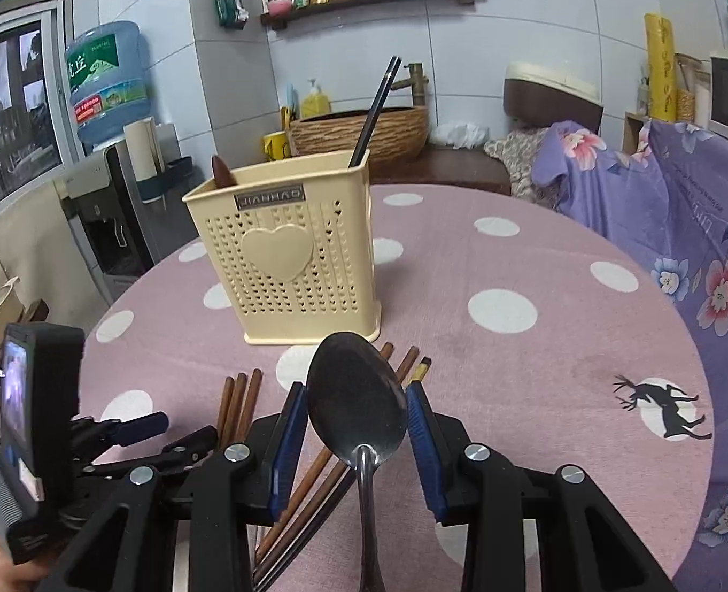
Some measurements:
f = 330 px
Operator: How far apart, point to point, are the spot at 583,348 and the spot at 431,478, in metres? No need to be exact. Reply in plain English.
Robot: My estimate is 0.25m.
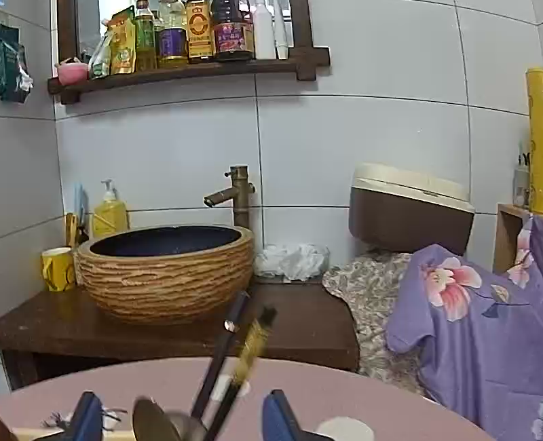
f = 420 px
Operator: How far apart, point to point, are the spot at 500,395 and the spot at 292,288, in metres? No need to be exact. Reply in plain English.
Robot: My estimate is 0.54m.
